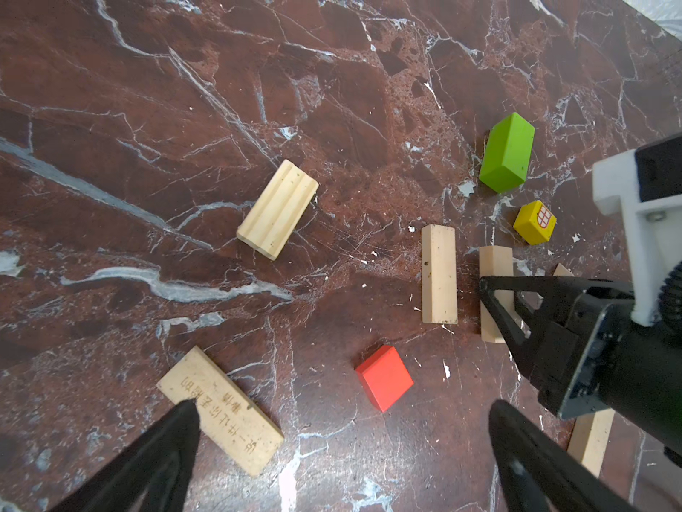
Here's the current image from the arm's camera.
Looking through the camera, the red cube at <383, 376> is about 20.1 cm away.
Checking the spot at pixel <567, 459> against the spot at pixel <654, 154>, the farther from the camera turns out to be the spot at pixel <654, 154>.
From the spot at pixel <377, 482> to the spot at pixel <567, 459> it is 17.5 cm.
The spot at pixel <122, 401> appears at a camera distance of 16.3 cm.
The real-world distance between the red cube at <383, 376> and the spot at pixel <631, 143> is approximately 48.4 cm.
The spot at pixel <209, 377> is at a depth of 16.7 cm.
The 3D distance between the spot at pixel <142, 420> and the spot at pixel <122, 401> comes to 1.4 cm.
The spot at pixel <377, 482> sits 20.4 cm from the camera.
